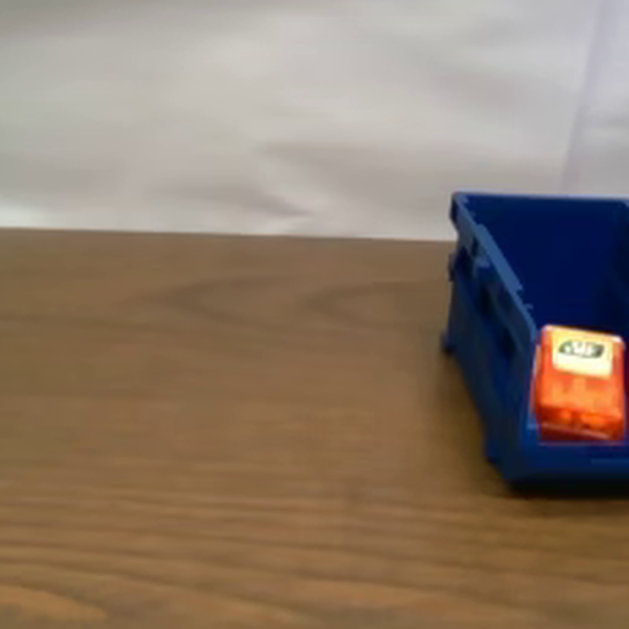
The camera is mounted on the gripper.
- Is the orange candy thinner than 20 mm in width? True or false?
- False
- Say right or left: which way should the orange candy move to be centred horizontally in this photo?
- Left
